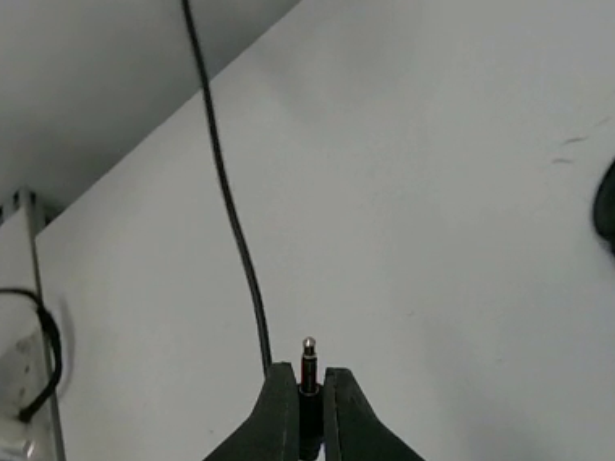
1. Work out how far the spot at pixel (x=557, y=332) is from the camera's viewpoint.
I'd estimate 370 mm.
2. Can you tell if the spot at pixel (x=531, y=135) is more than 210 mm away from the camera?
Yes.
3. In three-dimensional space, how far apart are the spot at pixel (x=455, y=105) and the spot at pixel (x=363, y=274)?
Roughly 152 mm in a straight line.
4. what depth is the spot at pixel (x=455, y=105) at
It's roughly 501 mm from the lens.
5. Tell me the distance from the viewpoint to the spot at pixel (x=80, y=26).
The depth is 733 mm.
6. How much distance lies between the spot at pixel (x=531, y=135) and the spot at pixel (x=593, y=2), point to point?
About 117 mm, straight-line.
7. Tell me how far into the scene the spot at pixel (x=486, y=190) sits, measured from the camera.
Depth: 448 mm.
